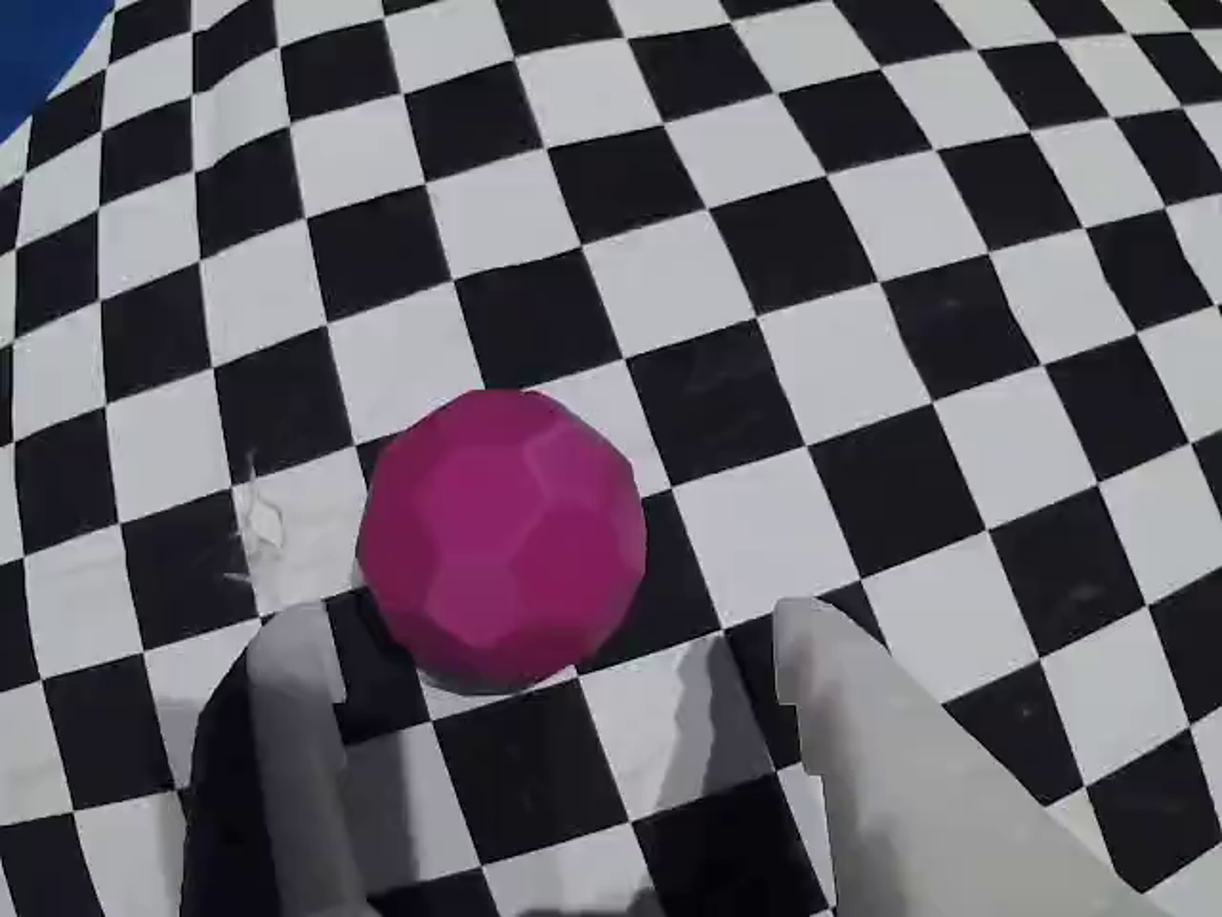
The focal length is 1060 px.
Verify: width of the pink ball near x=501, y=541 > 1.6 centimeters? Yep
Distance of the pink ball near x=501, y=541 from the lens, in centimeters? 10.6 centimeters.
